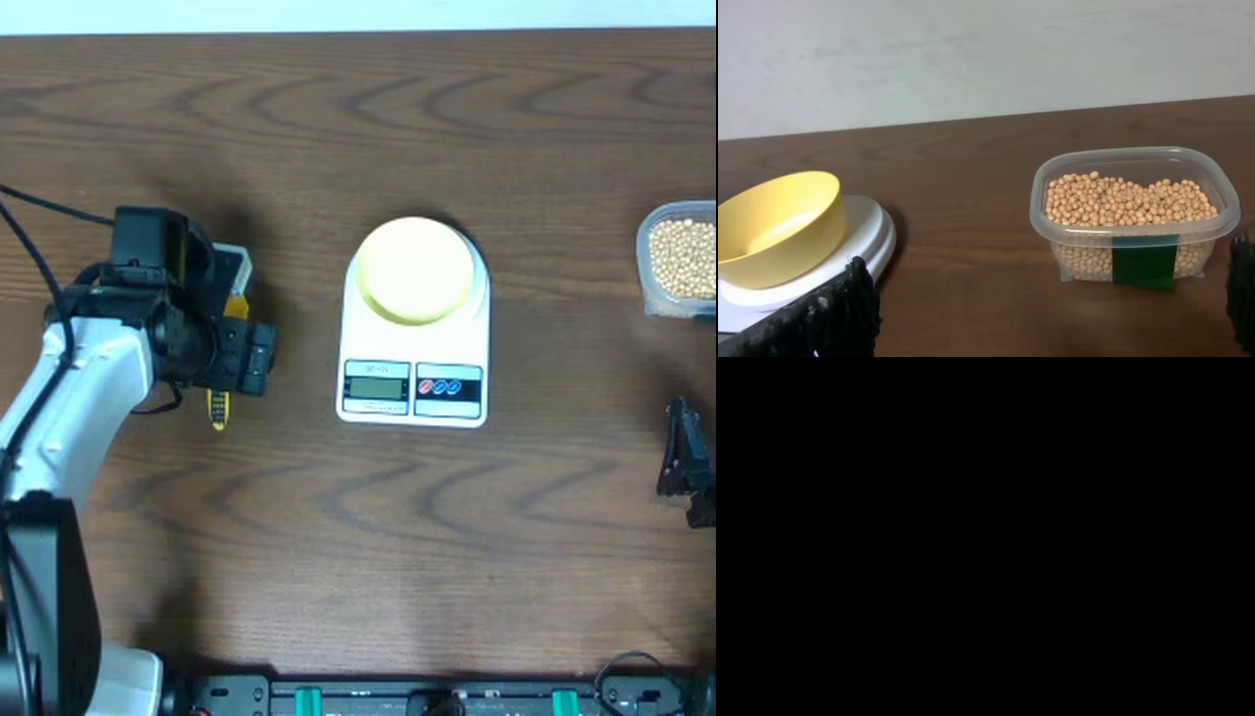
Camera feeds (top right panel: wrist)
- How far ahead along the tool axis is the beans at (1131, 198) from the TCP? In centimetres, please.
- around 18.6 centimeters
- The beans at (1131, 198) - right of the hand or not? Write 1 for yes and 0 for no.
- 1
